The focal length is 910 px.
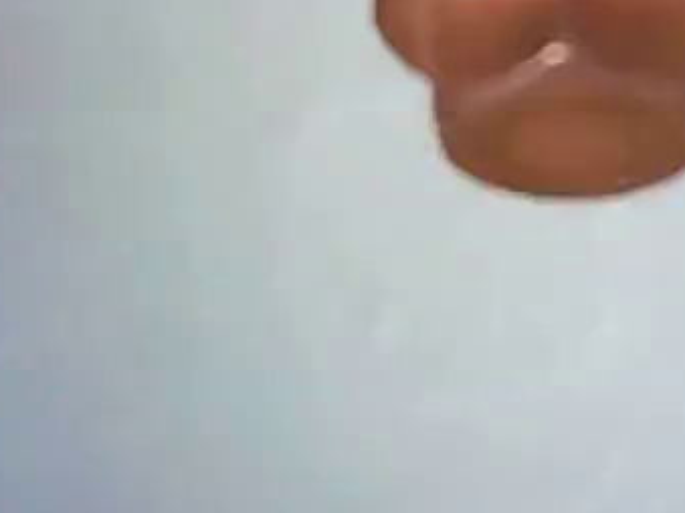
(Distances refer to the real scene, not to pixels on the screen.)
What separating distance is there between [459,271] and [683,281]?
7.6 centimetres

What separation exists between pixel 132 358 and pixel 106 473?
41 millimetres

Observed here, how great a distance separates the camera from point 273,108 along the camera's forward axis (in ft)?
1.12

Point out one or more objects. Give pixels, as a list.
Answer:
- copper bolt [564, 55]

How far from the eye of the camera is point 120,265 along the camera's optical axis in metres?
0.34

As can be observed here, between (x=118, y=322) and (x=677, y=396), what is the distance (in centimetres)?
19.8

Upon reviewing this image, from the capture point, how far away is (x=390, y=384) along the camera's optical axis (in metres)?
0.33

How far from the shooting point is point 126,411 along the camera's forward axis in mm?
333

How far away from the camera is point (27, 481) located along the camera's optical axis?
334mm

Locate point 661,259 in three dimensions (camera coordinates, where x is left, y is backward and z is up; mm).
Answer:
(-111, -320, -1)

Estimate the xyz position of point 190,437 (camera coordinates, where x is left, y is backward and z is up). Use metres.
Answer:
(0.054, -0.330, -0.064)

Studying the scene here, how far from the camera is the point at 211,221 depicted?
33.8 cm

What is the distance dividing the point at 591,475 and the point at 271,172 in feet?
0.50

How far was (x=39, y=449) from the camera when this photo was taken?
33.5 cm

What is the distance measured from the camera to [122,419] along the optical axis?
0.33m
